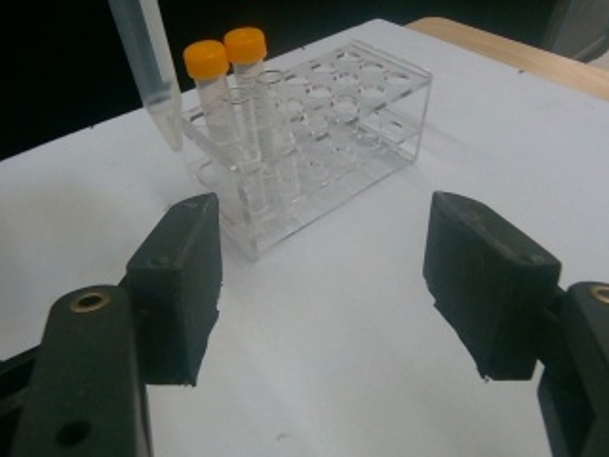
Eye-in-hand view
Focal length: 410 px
1. Hey, how wide's the orange cap located at (246, 46)? No need to be exact.
0.02 m
2. I want to know how far the orange cap located at (246, 46) is from the camera. No need to be exact.
0.21 m
